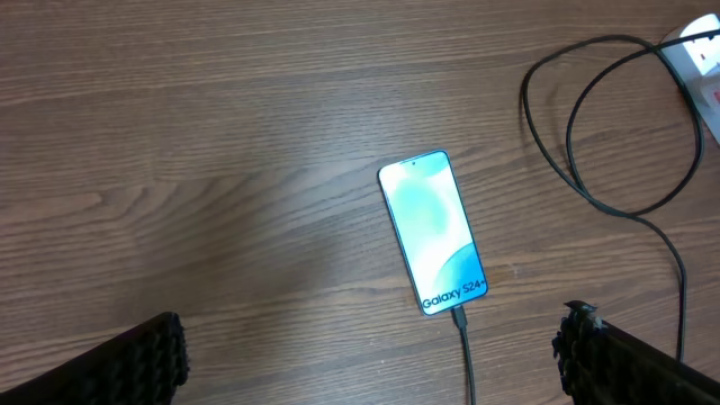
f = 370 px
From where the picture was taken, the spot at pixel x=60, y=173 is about 0.32m away.
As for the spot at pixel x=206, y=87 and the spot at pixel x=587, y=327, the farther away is the spot at pixel x=206, y=87.
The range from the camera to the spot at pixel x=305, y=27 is 0.36m.
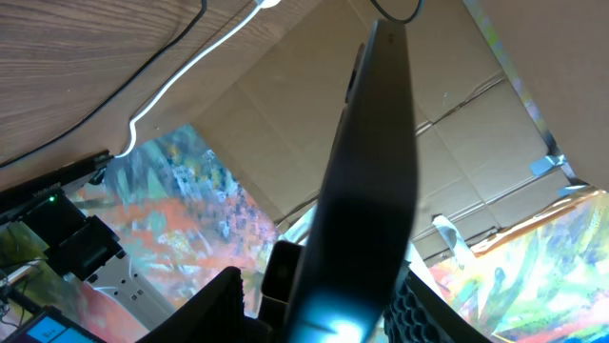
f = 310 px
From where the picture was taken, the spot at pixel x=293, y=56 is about 0.87m away.
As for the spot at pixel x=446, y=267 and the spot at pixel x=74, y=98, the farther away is the spot at pixel x=446, y=267.
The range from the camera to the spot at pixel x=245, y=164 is 1.01m.
